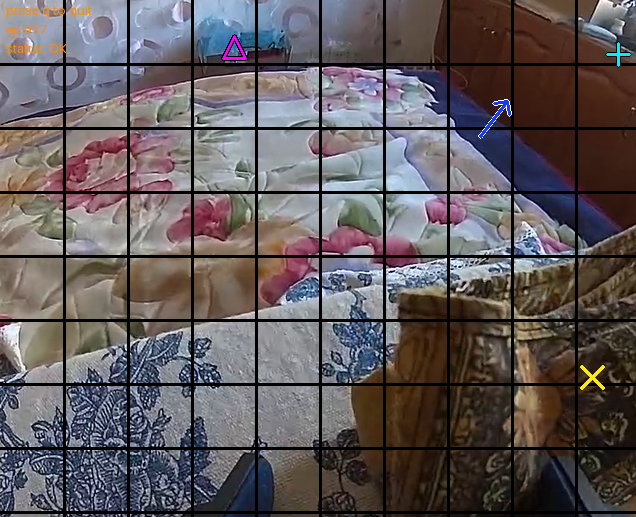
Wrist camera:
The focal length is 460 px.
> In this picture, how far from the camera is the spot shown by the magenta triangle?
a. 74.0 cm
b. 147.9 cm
b
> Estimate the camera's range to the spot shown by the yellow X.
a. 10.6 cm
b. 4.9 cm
a
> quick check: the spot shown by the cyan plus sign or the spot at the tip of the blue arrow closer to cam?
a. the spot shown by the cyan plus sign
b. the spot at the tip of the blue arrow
a
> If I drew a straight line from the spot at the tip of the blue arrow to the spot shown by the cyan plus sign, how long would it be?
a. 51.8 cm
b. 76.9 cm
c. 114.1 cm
a
